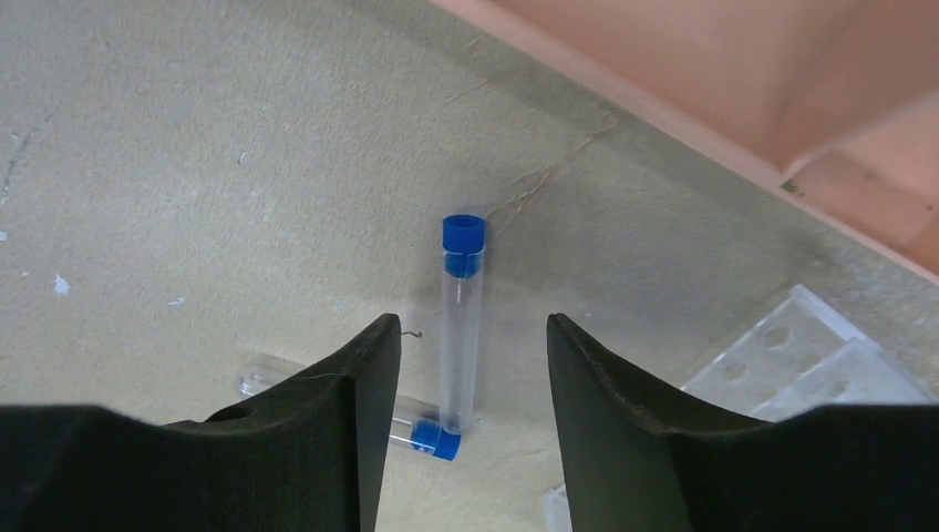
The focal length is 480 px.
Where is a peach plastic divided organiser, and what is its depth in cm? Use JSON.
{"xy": [791, 83], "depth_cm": 10.9}
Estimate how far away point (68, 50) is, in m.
0.127
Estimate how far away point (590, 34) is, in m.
0.101
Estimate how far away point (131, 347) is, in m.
0.170
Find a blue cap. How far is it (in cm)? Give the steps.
Location: (464, 226)
Opposite edges: (464, 214), (464, 277)
Size in the image = 277 - 214 = 63 px
True size ~ 2.0 cm
Depth = focal length * true size / size in the image = 480 * 2.0 / 63 = 15.2 cm
